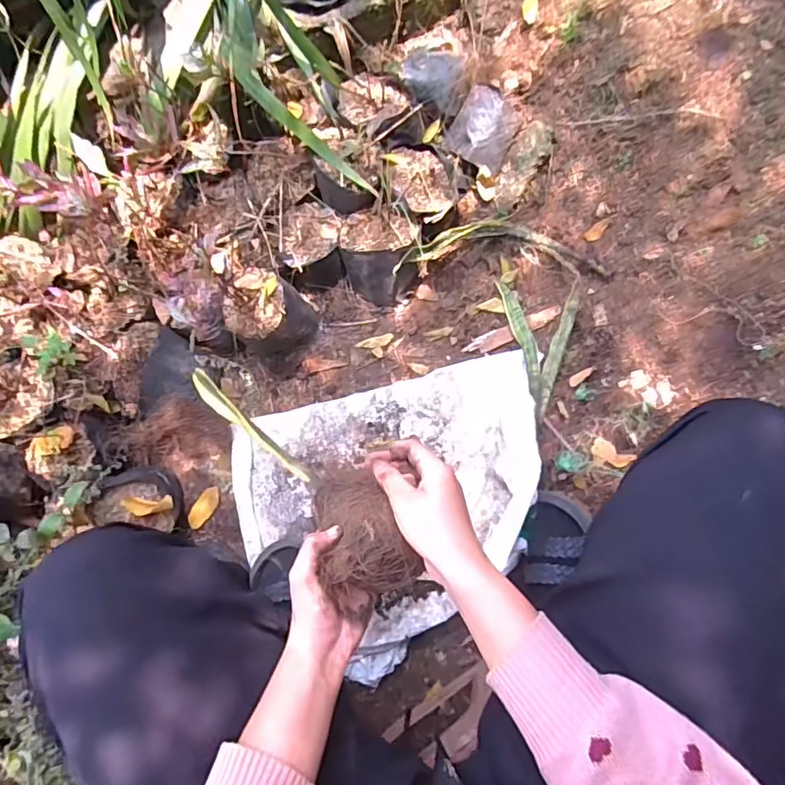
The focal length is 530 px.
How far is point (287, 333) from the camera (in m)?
0.767
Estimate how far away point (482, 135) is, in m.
0.763
